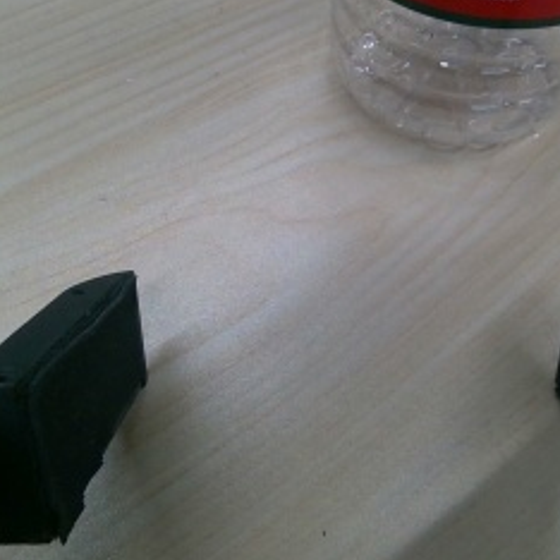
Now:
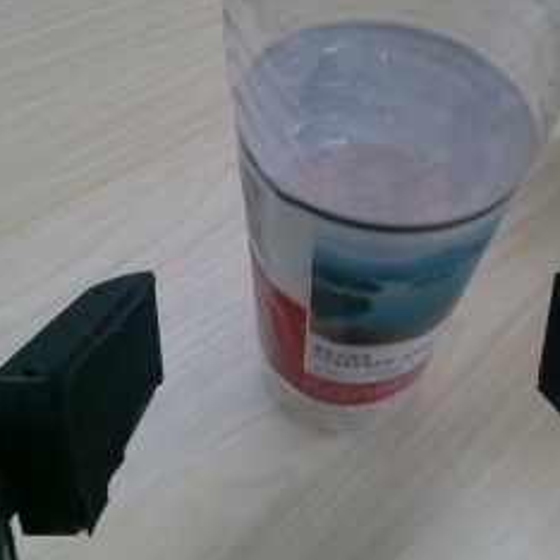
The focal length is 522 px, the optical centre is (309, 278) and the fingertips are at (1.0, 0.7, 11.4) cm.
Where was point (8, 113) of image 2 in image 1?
out of view
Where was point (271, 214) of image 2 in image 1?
out of view
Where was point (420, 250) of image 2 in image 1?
out of view
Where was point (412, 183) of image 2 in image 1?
out of view
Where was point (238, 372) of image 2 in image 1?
[297, 85]
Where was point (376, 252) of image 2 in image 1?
out of view
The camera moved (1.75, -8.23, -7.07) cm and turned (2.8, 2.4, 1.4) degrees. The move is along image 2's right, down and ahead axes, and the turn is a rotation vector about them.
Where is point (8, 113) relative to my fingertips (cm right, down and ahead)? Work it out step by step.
In image 1: out of view, so can't triangulate
Depth ≈ 28.5 cm
Right of the camera ≈ -16.6 cm
Down from the camera ≈ -9.1 cm
From the fingertips = (right, down, depth) - fingertips = (-16.6, -9.1, 28.5) - (1.0, 0.7, 11.4) = (-17.6, -9.8, 17.1) cm
If I closed now, would that point be between the fingertips? no
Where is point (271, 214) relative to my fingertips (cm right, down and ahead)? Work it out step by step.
In image 1: out of view, so can't triangulate
Depth ≈ 11.2 cm
Right of the camera = (x - centre x) * depth / focal length = (271 - 309) * 11.2 / 522 = -0.8 cm
Down from the camera = (y - centre y) * depth / focal length = (214 - 278) * 11.2 / 522 = -1.4 cm
From the fingertips = (right, down, depth) - fingertips = (-0.8, -1.4, 11.2) - (1.0, 0.7, 11.4) = (-1.8, -2.1, -0.2) cm
If I closed now, would that point be between the fingertips? no
